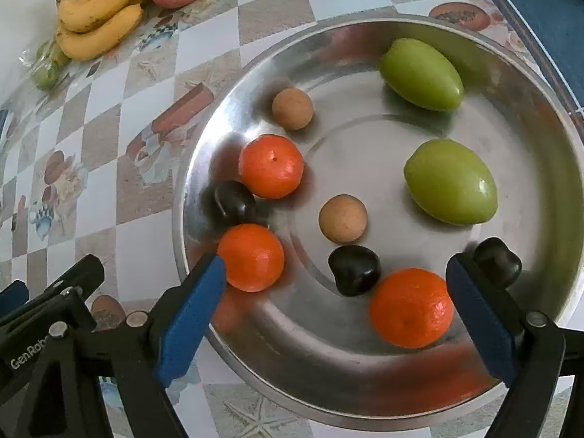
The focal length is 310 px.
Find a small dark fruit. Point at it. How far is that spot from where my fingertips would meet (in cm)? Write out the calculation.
Where the fingertips would meet: pixel (336, 257), depth ≈ 12.9 cm
Small dark fruit: pixel (353, 263), depth ≈ 14.5 cm
Forward = object depth - fingertip depth = 14.5 - 12.9 = 1.6 cm
Right of the fingertips ≈ 0.9 cm
Down from the fingertips ≈ 0.8 cm
Straight-line distance = √(forward² + right² + down²) = √(1.6² + 0.9² + 0.8²) = 2.0 cm
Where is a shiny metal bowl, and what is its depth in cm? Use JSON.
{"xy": [300, 342], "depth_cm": 14.9}
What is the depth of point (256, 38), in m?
0.23
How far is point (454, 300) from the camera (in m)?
0.10
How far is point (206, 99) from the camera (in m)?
0.22
